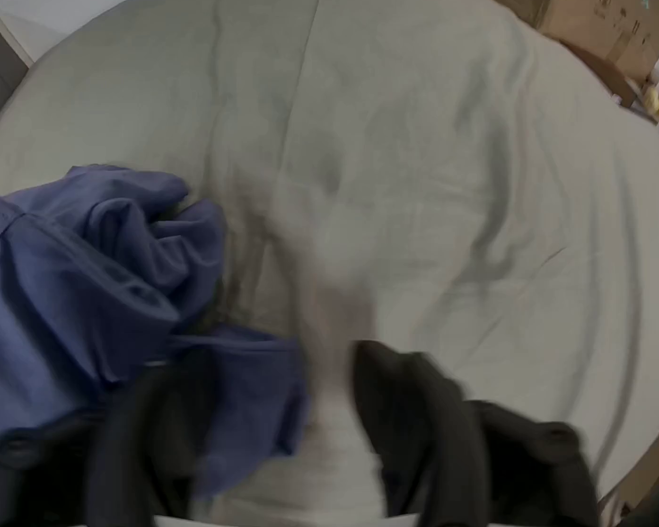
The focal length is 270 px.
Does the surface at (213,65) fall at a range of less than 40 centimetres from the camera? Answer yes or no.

yes

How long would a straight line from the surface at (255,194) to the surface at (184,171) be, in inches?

2 inches

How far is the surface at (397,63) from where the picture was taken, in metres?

0.18 metres

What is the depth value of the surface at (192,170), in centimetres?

15 centimetres

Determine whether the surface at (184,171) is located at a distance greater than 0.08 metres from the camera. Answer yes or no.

yes

